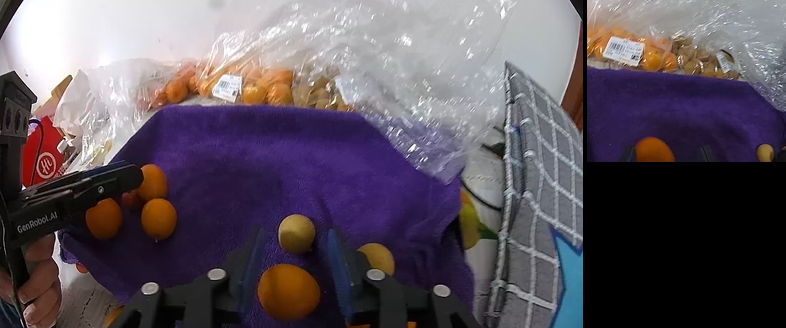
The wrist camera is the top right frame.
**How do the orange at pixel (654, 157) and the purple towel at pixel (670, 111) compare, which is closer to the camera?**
The orange.

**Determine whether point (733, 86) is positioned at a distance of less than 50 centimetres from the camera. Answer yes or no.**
Yes.

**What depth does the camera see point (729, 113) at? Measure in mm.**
Roughly 257 millimetres.

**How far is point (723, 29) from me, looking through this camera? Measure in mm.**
Somewhere near 314 millimetres.

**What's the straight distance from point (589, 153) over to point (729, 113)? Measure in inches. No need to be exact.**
I get 8 inches.

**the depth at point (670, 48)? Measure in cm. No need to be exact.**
I'd estimate 30 centimetres.

